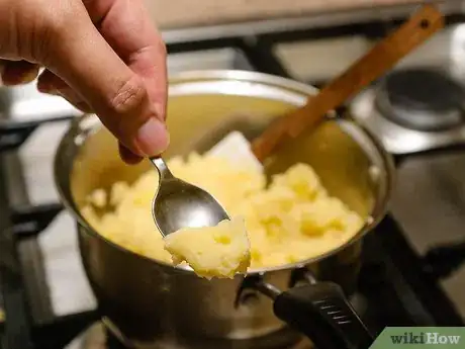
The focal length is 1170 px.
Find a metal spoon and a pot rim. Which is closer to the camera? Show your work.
Metal spoon: at (182, 203), depth: about 54.6 cm
Pot rim: at (251, 79), depth: about 65.3 cm
Compare the depths: 54.6 < 65.3
Closer: metal spoon
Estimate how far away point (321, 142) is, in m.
0.650
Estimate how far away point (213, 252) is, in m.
0.496
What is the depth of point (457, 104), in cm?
71.6
